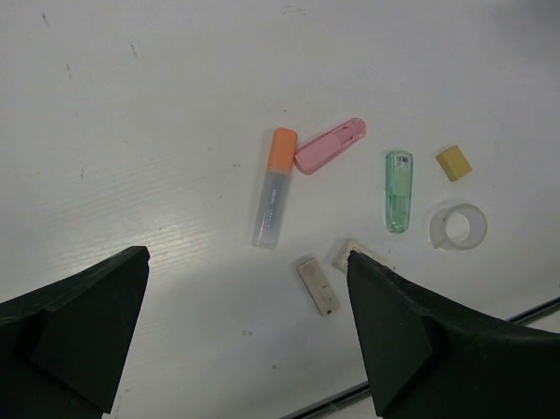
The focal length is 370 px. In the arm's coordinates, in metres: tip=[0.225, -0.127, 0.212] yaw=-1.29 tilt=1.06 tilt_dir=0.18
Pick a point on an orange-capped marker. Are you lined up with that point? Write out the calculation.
Orange-capped marker: pixel (275, 185)
Where the gripper would land if lowered straight down: (218, 270)
Error right in the picture ≈ 0.053 m
Error up in the picture ≈ 0.084 m
Picture right, in the arm's axes = (cos(yaw), sin(yaw)) = (cos(-1.29), sin(-1.29)) = (0.277, -0.961)
Picture up, in the arm's axes = (-sin(yaw), cos(yaw)) = (0.961, 0.277)
Move = error right × picture right + error up × picture up = 0.053 × (0.277, -0.961) + 0.084 × (0.961, 0.277) = (0.095, -0.028) m
Target = tip + move = (0.225, -0.127) + (0.095, -0.028) = (0.320, -0.155) m
Distance to move = √(0.095² + (-0.028)²) = 0.099 m
Lined up (within 0.02 m)? 0.099 ≥ 0.02, so no
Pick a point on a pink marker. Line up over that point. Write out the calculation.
Pink marker: pixel (319, 151)
Where the gripper would land if lowered straight down: (218, 270)
Error right in the picture ≈ 0.095 m
Error up in the picture ≈ 0.116 m
Picture right, in the arm's axes = (cos(yaw), sin(yaw)) = (cos(-1.29), sin(-1.29)) = (0.277, -0.961)
Picture up, in the arm's axes = (-sin(yaw), cos(yaw)) = (0.961, 0.277)
Move = error right × picture right + error up × picture up = 0.095 × (0.277, -0.961) + 0.116 × (0.961, 0.277) = (0.138, -0.059) m
Target = tip + move = (0.225, -0.127) + (0.138, -0.059) = (0.363, -0.186) m
Distance to move = √(0.138² + (-0.059)²) = 0.150 m
Lined up to begin with (within 0.02 m)? 0.150 ≥ 0.02, so no
